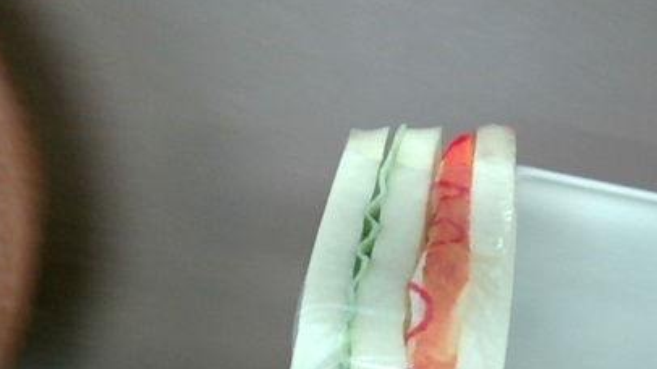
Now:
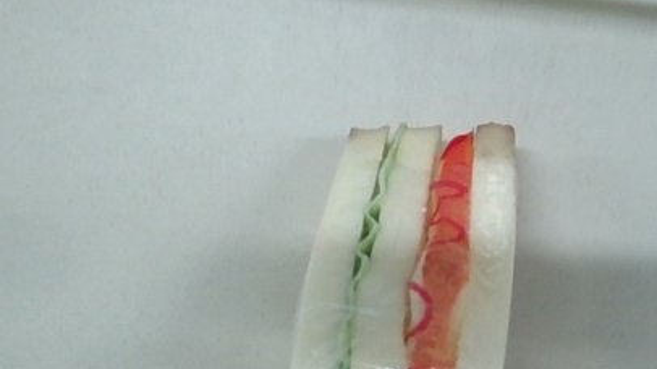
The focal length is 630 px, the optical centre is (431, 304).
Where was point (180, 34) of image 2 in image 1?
out of view
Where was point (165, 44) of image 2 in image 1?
out of view
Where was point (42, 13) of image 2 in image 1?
[617, 234]
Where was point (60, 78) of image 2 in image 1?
[616, 274]
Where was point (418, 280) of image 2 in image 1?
moved
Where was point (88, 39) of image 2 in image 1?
[642, 252]
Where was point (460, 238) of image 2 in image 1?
moved
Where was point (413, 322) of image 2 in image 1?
moved
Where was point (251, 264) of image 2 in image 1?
out of view
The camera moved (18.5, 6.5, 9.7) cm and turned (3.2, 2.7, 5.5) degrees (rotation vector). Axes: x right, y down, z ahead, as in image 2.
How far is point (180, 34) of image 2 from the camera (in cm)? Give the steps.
Match in image 1: out of view, so can't triangulate
Depth ~ 19.1 cm
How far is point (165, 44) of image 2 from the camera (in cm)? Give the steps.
Match in image 1: out of view, so can't triangulate
Depth ~ 19.2 cm
